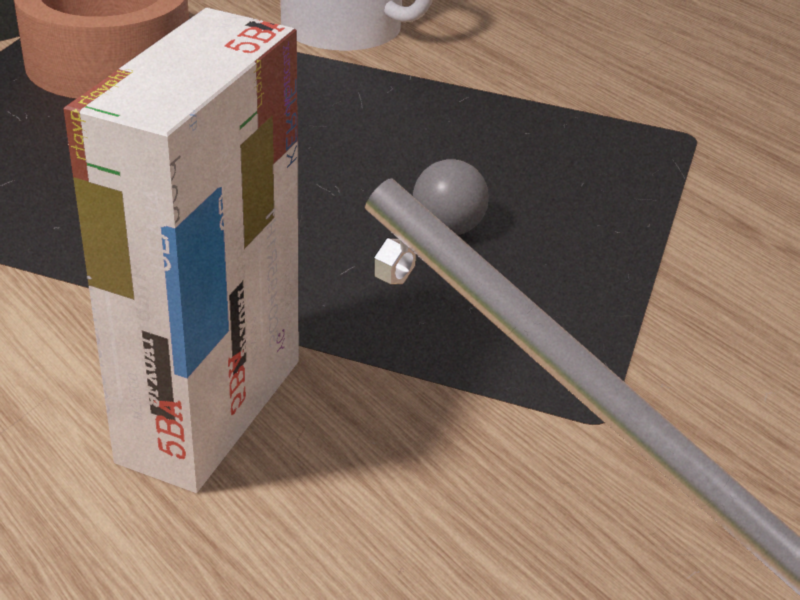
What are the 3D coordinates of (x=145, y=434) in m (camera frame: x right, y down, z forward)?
(-0.100, 0.053, 0.454)

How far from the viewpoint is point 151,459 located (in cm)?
46.2

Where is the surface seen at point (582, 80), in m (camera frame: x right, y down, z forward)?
(0.121, -0.146, 0.770)

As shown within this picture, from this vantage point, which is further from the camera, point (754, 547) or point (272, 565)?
point (272, 565)

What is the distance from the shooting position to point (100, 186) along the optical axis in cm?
38.8

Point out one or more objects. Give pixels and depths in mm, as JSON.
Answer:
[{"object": "box", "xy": [191, 238], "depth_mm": 398}]

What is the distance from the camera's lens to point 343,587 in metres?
0.430

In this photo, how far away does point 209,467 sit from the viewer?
0.467m

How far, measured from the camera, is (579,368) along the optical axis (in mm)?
253

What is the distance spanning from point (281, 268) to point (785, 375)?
241 mm

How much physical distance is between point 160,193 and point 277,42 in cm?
7.9

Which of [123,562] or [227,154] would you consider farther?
[123,562]

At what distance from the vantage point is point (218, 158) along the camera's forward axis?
40.0 centimetres

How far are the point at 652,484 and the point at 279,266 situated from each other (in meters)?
0.179

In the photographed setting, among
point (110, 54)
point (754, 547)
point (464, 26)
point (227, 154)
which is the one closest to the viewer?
point (754, 547)

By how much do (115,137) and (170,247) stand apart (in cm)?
4.1

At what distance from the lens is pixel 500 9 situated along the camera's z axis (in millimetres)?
856

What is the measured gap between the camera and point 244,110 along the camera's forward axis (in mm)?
409
